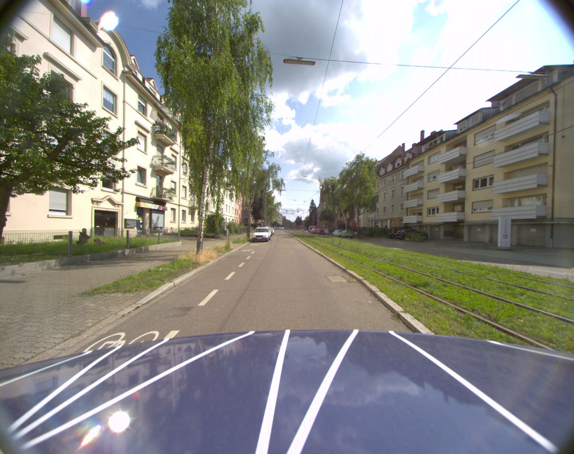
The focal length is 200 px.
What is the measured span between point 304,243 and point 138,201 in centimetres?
1558

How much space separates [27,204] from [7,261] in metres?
6.54

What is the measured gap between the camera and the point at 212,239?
21.4 m

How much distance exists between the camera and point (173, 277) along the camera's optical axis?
6412mm

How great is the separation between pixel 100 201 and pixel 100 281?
483 inches

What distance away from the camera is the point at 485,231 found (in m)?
24.0

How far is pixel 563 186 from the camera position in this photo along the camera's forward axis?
17496 millimetres

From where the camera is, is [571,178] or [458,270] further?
[571,178]

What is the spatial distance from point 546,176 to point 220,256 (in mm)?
28456

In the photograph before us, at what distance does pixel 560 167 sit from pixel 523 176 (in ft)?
10.4

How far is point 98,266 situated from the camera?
7318mm

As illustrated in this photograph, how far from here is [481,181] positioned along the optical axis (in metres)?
26.0

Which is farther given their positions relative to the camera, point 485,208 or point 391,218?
point 391,218

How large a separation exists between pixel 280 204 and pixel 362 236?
38262 mm

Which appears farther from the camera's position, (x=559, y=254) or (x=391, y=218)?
(x=391, y=218)

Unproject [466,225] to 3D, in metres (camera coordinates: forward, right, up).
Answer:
(26.08, 23.03, 0.53)

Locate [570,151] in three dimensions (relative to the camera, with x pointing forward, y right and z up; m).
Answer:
(17.46, 24.48, 6.70)

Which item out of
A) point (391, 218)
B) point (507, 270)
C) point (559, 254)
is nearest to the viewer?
point (507, 270)

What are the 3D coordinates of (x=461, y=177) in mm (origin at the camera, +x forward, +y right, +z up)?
(26099, 22458, 6725)

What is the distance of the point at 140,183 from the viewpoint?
63.1ft

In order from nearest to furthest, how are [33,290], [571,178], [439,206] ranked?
[33,290]
[571,178]
[439,206]

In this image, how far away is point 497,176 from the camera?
73.7ft

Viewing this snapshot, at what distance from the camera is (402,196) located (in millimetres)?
39739
